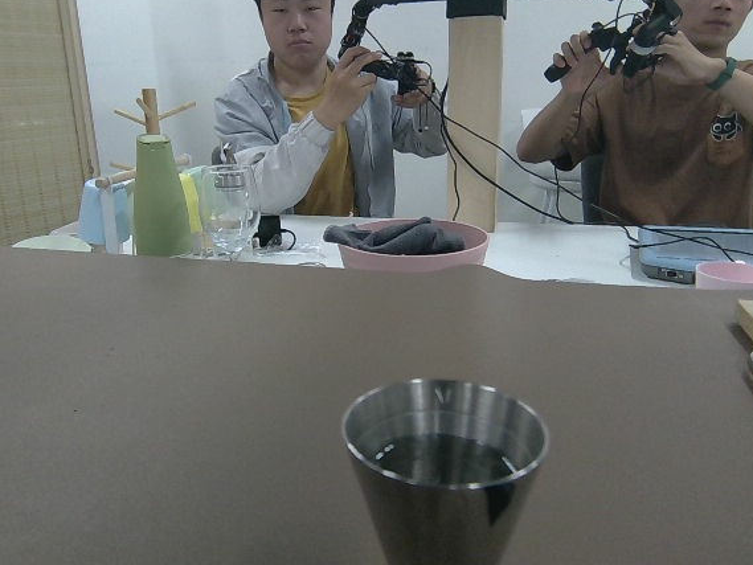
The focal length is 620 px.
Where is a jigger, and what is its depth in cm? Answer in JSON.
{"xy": [449, 453], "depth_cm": 16.2}
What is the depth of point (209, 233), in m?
0.781
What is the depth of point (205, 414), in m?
0.375
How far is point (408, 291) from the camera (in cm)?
57.5
